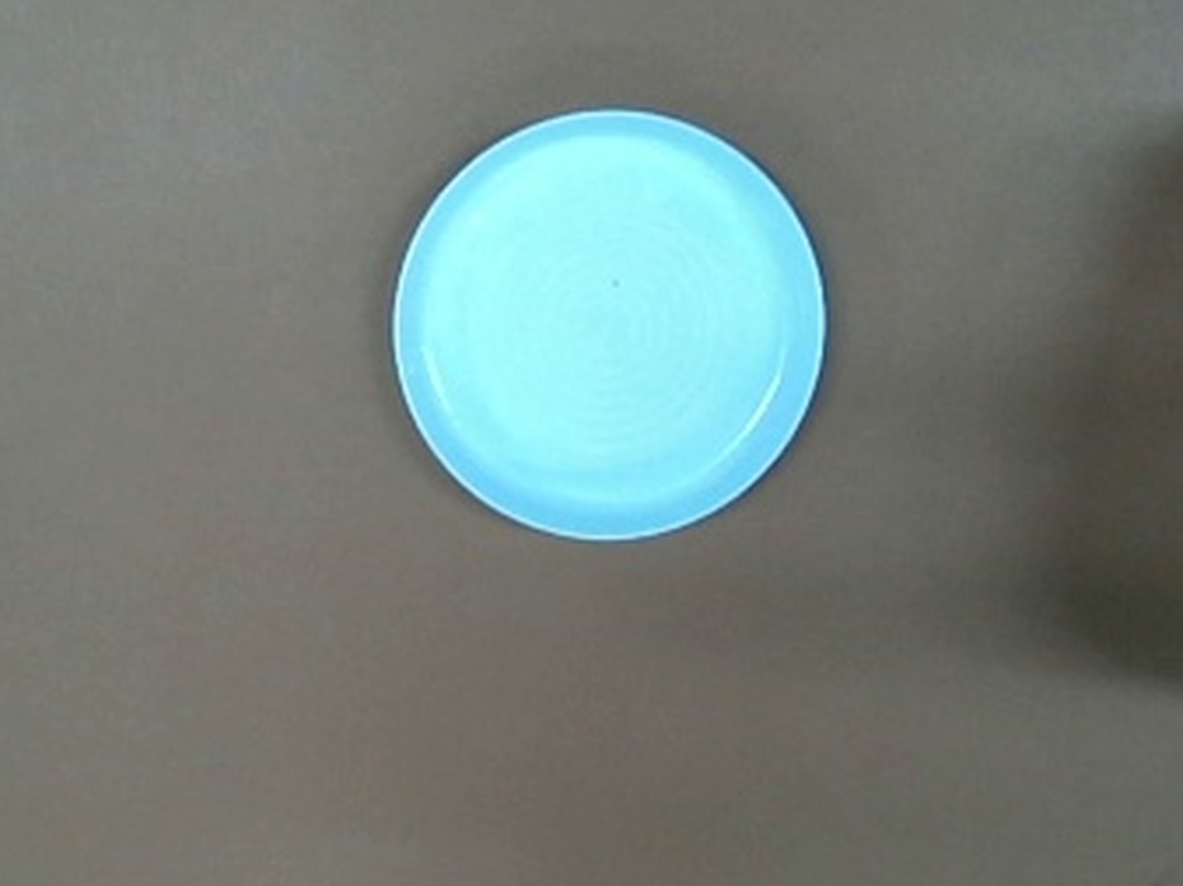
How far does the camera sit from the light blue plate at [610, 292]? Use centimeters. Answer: 59.6 centimeters.
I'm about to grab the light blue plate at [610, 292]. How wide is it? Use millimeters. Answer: 187 millimeters.
